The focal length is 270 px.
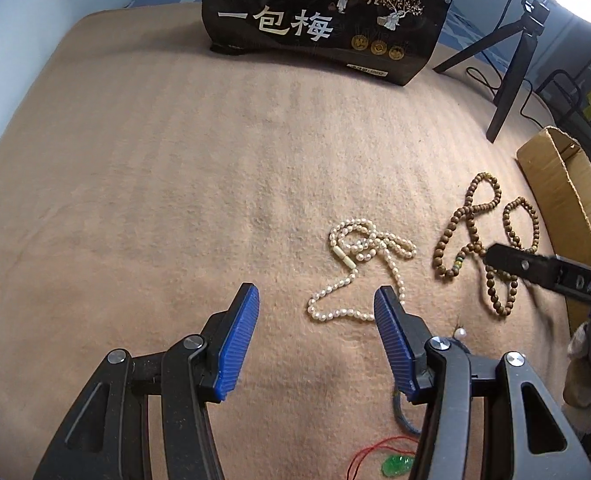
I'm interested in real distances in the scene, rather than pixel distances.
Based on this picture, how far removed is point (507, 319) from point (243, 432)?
213 millimetres

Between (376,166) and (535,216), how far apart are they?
0.684ft

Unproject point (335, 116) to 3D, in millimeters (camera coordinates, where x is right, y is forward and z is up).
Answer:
(34, 212, 105)

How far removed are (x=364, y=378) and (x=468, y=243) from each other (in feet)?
0.427

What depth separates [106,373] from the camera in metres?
0.060

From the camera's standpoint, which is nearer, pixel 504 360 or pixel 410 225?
pixel 504 360

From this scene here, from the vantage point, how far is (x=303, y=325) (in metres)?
0.148

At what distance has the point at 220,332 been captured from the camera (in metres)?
0.085

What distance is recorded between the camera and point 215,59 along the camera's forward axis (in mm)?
219

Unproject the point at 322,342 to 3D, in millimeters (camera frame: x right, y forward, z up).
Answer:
(15, 146, -59)

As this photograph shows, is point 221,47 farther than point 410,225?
Yes

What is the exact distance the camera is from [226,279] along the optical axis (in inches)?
5.93

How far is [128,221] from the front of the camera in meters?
0.151

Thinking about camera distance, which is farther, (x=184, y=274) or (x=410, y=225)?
(x=410, y=225)

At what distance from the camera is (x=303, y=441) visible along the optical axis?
12.3 centimetres

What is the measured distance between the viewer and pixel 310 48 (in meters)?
0.215

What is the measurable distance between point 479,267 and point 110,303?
0.263 metres

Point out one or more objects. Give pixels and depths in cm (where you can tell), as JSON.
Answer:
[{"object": "tripod", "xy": [510, 76], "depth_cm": 20.2}, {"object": "black snack bag", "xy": [326, 11], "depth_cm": 18.2}, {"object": "green pendant", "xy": [396, 464]}, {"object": "wooden bead necklace", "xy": [472, 246]}, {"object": "pearl necklace", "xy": [346, 258]}, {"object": "tan blanket", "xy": [160, 174], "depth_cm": 16.6}]
